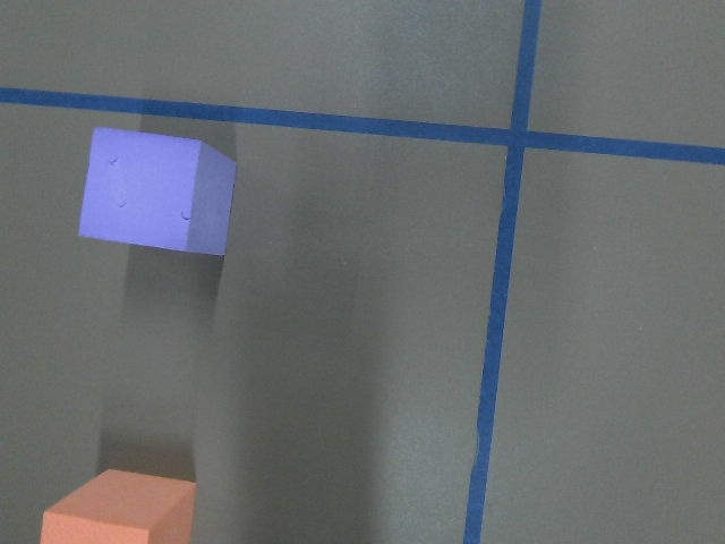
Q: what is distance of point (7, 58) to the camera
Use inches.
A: ~13.8 inches.
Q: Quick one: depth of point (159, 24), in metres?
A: ~0.342 metres.
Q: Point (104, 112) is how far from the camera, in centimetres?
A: ~34.4 centimetres.
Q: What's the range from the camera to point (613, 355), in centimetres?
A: ~32.0 centimetres.
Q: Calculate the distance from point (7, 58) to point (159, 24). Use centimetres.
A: ~10.8 centimetres.
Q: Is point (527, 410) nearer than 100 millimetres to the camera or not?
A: No.
